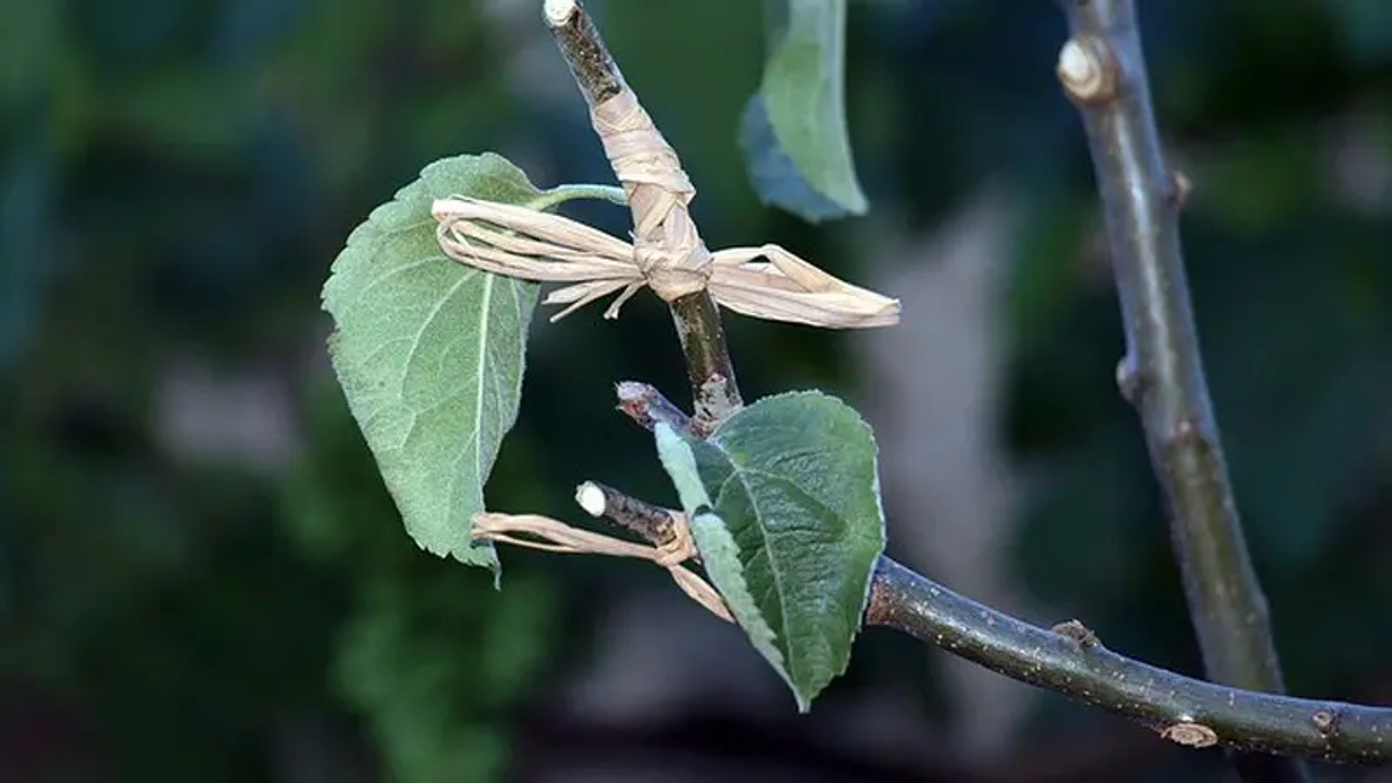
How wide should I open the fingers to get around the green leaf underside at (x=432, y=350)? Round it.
3 cm

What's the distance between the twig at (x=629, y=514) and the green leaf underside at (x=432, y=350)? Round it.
6 cm

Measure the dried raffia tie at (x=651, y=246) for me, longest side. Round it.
8 cm

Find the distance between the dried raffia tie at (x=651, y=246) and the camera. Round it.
48 cm

